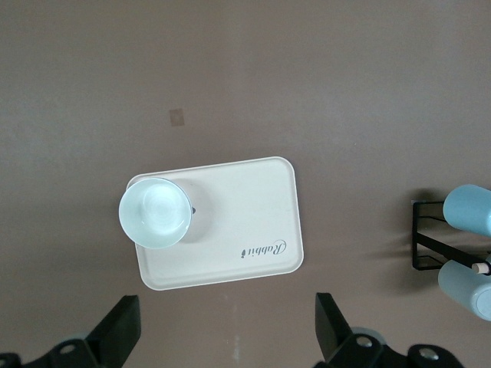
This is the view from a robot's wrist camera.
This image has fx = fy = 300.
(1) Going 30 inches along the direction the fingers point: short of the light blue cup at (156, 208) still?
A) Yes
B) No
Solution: B)
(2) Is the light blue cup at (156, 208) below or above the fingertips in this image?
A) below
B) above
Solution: B)
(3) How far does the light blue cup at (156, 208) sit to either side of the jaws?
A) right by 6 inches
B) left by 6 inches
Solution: B)
